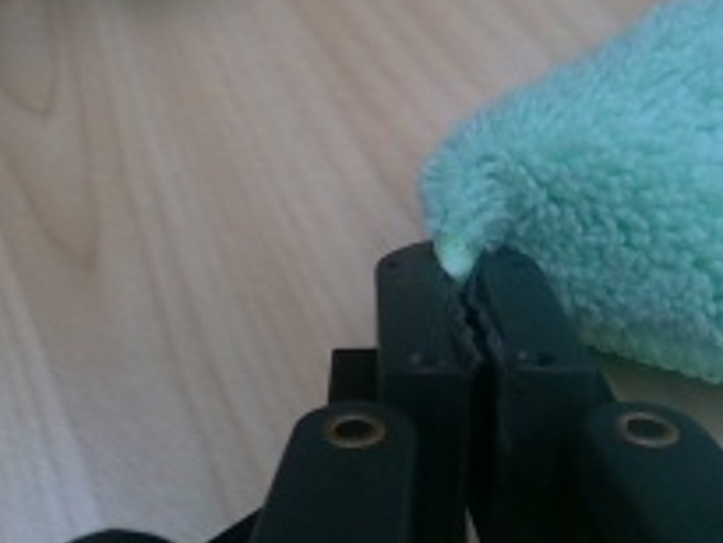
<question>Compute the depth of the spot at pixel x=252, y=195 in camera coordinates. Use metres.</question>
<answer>Roughly 0.140 metres.</answer>
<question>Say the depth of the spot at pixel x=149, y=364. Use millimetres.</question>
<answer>Close to 130 millimetres.</answer>
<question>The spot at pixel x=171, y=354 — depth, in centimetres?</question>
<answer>Its depth is about 13.0 centimetres.</answer>
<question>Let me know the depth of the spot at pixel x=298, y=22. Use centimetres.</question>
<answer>It's 15.7 centimetres away.</answer>
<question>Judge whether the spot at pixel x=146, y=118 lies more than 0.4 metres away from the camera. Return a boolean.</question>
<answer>false</answer>
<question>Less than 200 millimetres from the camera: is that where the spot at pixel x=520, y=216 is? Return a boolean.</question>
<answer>true</answer>
